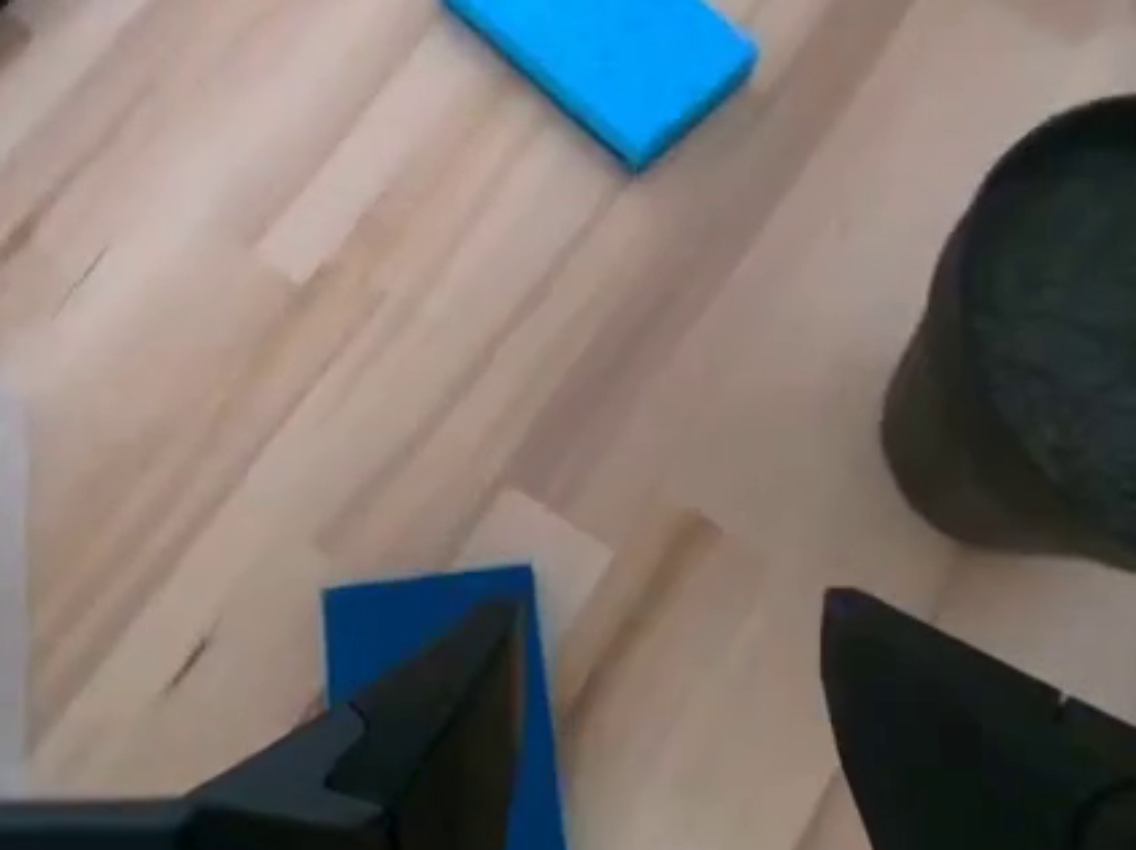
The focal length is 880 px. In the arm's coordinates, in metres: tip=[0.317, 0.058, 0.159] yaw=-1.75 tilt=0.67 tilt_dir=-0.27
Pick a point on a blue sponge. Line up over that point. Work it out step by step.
Blue sponge: at (638, 58)
Going straight down, the gripper lands at: (598, 713)
Error right in the image ≈ 0.013 m
Error up in the image ≈ 0.221 m
Image right, in the arm's axes = (cos(yaw), sin(yaw)) = (cos(-1.75), sin(-1.75)) = (-0.178, -0.984)
Image up, in the arm's axes = (-sin(yaw), cos(yaw)) = (0.984, -0.178)
Move = error right × image right + error up × image up = 0.013 × (-0.178, -0.984) + 0.221 × (0.984, -0.178) = (0.215, -0.052) m
Goal = tip + move = (0.317, 0.058) + (0.215, -0.052) = (0.532, 0.006) m
Length of the move = √(0.215² + (-0.052)²) = 0.221 m
Already lined up (within 0.02 m)? 0.221 ≥ 0.02, so no
